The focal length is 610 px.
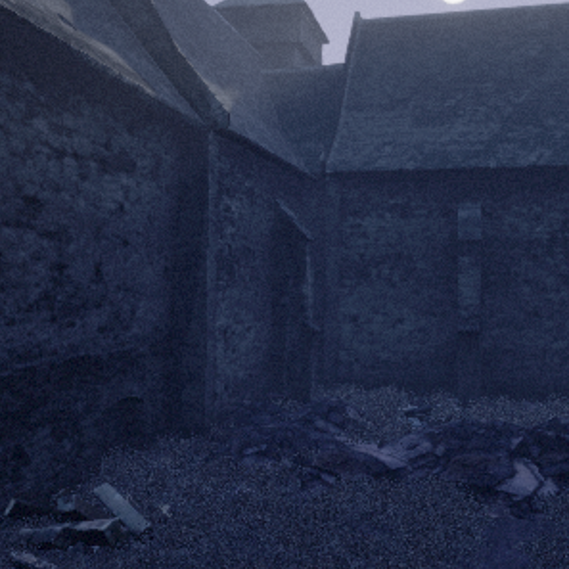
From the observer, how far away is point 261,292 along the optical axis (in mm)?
16461

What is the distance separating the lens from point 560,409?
15.5m

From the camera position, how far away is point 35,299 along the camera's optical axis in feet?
31.1

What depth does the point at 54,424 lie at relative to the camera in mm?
10044

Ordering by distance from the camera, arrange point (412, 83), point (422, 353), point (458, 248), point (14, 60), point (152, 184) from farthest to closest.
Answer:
point (412, 83) → point (422, 353) → point (458, 248) → point (152, 184) → point (14, 60)

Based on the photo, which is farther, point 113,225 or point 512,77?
point 512,77

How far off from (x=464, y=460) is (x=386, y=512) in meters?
2.97

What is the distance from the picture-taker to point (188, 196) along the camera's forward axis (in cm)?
1349

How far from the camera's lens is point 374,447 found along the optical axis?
41.7 feet

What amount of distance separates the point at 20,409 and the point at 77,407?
135cm

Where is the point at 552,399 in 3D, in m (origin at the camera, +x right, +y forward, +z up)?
(7.67, 16.92, -3.24)

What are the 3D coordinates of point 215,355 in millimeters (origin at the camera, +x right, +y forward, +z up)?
(-1436, 13864, -1506)

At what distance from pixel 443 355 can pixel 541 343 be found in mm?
2811

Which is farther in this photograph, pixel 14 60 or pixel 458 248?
pixel 458 248

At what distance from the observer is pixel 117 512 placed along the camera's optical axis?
9074 millimetres

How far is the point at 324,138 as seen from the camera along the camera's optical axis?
66.4ft

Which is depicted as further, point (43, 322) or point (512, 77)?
point (512, 77)

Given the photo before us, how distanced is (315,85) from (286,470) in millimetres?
15646

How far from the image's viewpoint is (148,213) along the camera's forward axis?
12.4 metres

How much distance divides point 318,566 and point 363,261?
1222 centimetres

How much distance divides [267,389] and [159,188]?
6.72 m

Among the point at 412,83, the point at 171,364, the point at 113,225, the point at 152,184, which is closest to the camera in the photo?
the point at 113,225

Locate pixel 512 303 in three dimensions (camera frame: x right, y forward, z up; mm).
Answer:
(6661, 17228, -530)
